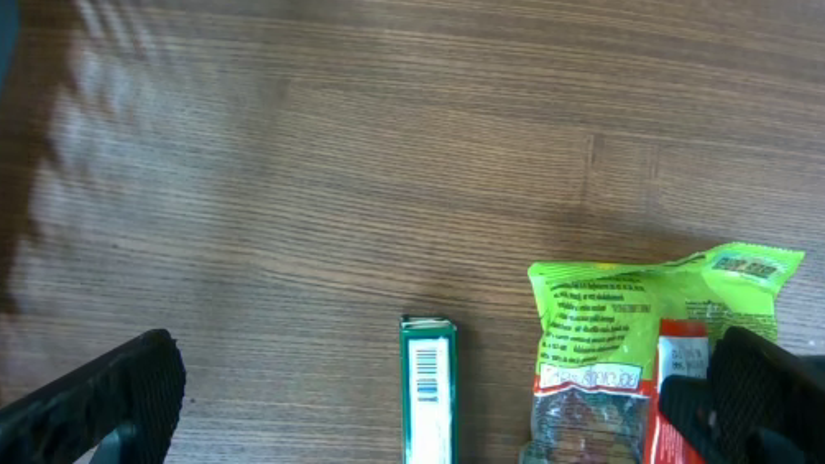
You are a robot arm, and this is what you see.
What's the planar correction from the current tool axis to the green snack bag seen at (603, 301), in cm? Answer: right by 7.0 cm and down by 8.7 cm
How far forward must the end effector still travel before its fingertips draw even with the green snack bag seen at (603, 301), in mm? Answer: roughly 118 mm
